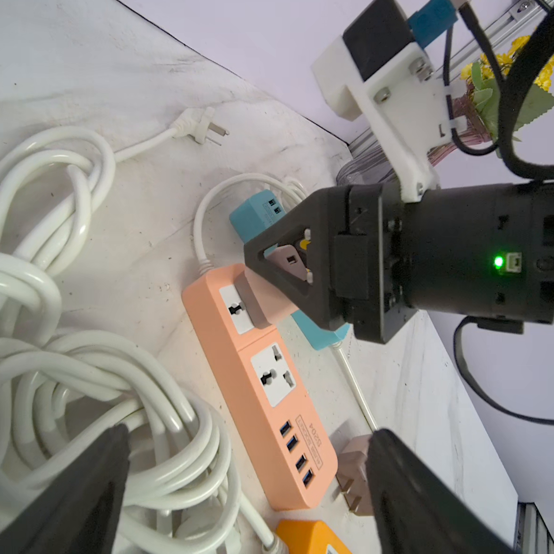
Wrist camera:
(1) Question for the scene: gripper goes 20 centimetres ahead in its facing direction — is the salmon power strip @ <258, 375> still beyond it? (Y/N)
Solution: N.
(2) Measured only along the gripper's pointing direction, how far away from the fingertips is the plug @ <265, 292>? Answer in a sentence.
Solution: The forward offset of the plug @ <265, 292> from the gripper's fingertips along the approach axis is 12.8 centimetres.
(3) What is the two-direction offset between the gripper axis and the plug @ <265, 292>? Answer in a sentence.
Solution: To center the plug @ <265, 292> on the tool axis, the gripper moves 0.8 centimetres right and 2.7 centimetres down.
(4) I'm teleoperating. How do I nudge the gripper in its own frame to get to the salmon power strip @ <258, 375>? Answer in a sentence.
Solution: Measured from the fingertips in the gripper's frame, the salmon power strip @ <258, 375> lies 0.3 centimetres right, 7.3 centimetres down and 10.1 centimetres forward.
